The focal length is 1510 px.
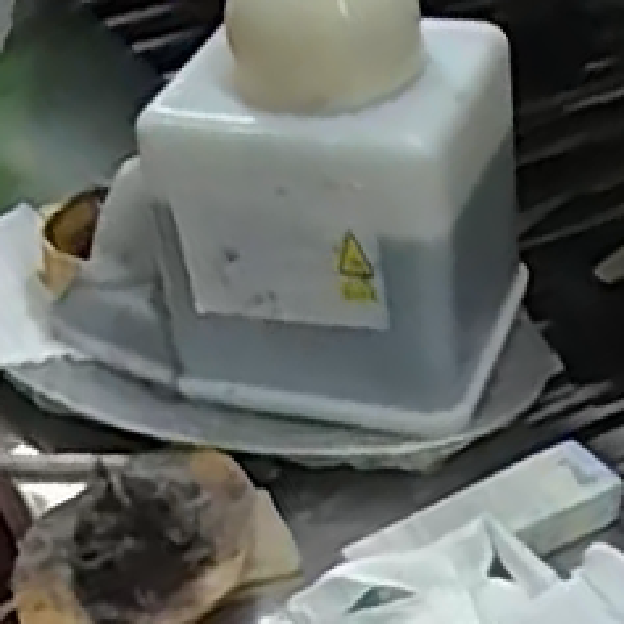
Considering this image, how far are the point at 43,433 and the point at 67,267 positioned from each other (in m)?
0.096

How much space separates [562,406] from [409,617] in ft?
0.713

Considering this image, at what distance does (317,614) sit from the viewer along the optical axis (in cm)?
64.9

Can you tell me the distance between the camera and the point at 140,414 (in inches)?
30.65

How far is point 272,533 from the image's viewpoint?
0.686 meters

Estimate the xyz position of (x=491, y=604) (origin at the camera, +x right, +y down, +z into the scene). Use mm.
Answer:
(75, 123, 634)

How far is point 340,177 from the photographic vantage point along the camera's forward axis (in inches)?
26.72

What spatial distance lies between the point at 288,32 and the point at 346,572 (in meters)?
0.256

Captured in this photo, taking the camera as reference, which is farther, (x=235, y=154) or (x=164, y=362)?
(x=164, y=362)

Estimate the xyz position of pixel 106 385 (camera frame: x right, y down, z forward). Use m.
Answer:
(-0.108, 0.039, 0.809)

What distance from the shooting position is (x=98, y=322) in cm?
81.2

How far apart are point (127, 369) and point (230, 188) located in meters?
0.146

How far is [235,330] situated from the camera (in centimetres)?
75.7

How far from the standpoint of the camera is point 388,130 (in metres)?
0.675

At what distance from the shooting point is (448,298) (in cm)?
71.1

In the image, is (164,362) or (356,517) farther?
(164,362)

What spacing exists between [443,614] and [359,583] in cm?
3.8

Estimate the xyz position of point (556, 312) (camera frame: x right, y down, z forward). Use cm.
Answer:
(14.1, 0.0, 86.1)

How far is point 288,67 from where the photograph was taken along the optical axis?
73.4cm

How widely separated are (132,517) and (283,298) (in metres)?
0.135
